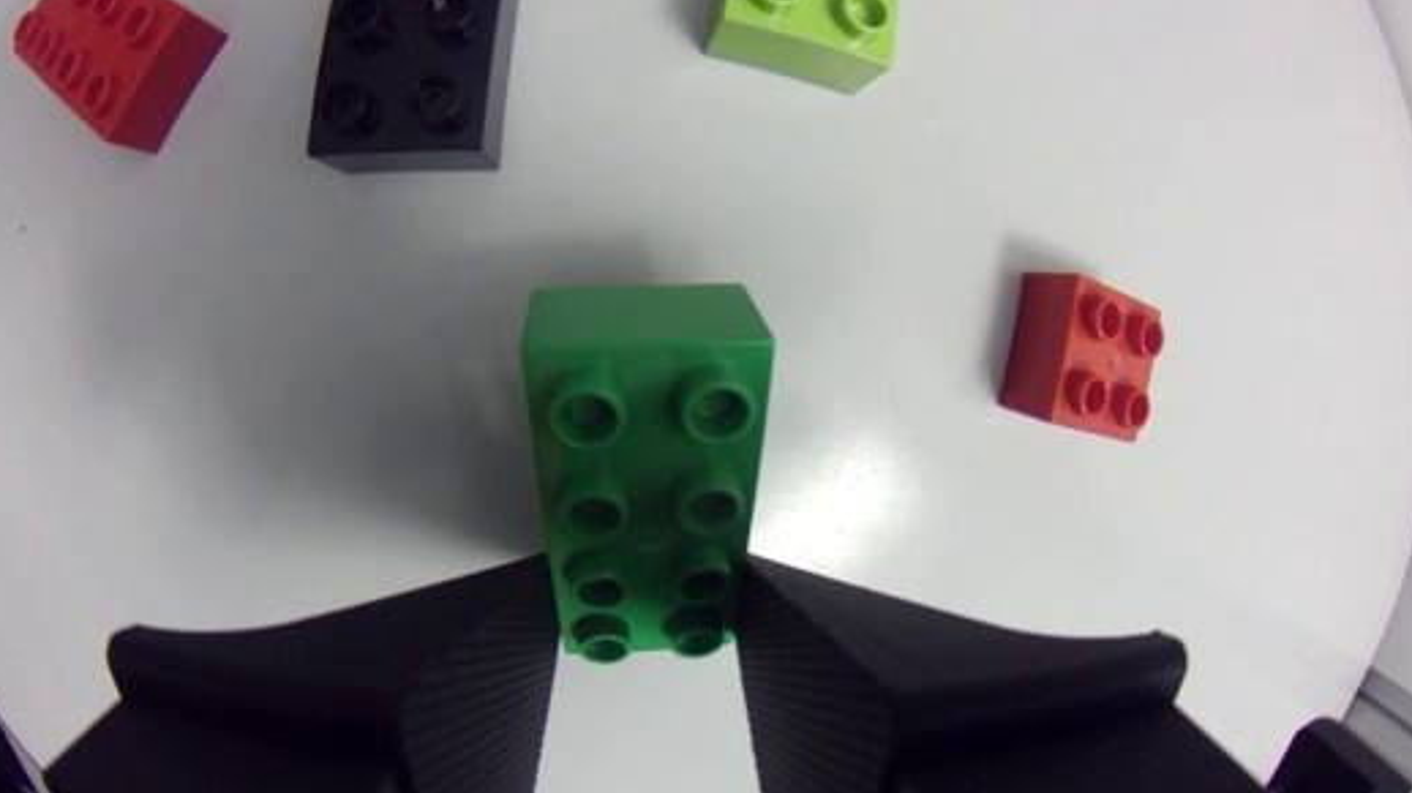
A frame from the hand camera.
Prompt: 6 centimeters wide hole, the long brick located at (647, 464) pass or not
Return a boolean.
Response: True

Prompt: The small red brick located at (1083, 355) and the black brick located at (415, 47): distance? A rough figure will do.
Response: 14 centimeters

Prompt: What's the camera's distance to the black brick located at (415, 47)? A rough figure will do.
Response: 8 centimeters

